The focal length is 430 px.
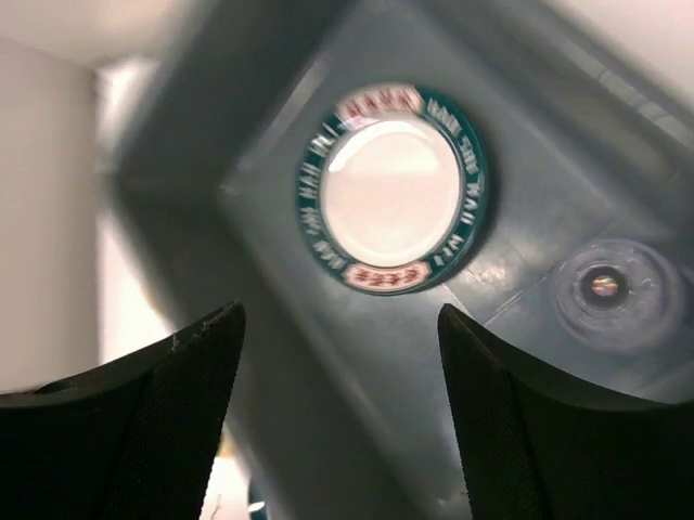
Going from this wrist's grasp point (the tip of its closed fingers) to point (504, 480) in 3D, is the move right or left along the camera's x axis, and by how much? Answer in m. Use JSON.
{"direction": "right", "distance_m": 0.034}

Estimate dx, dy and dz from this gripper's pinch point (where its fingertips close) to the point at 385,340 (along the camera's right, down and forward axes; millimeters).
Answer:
(35, 66, 282)

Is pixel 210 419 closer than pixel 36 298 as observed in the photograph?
Yes

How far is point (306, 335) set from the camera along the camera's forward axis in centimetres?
45.1

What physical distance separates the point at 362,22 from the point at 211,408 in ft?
1.429

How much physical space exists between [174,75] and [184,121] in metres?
0.052

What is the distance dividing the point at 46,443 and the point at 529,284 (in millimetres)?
362

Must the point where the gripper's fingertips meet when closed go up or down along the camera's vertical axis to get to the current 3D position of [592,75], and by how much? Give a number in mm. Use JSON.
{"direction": "up", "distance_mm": 113}

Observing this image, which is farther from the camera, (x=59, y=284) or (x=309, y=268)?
(x=59, y=284)

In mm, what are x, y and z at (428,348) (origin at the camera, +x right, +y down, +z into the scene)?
(69, 88, 408)

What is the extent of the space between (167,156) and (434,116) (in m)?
0.283

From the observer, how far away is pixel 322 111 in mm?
468

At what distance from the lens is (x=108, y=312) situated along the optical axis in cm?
67.8

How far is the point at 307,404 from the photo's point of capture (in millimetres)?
377

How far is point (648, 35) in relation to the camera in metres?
0.323

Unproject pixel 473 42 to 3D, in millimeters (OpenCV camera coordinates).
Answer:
(100, -184, 362)

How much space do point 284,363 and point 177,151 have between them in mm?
255

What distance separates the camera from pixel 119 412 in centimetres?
7.2

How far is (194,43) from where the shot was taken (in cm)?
38.5

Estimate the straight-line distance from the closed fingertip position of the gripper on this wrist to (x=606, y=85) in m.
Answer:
0.182

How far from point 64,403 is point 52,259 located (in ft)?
2.490

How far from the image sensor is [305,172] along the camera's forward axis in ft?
1.505

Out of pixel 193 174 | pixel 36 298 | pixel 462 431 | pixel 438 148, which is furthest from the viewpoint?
pixel 36 298

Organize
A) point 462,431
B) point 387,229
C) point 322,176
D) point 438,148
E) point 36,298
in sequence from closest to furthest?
point 462,431 < point 438,148 < point 387,229 < point 322,176 < point 36,298

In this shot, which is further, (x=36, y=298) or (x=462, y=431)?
(x=36, y=298)

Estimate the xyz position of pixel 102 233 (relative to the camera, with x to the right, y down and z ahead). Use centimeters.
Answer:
(-41.2, -3.8, 68.5)

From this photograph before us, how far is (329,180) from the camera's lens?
452mm
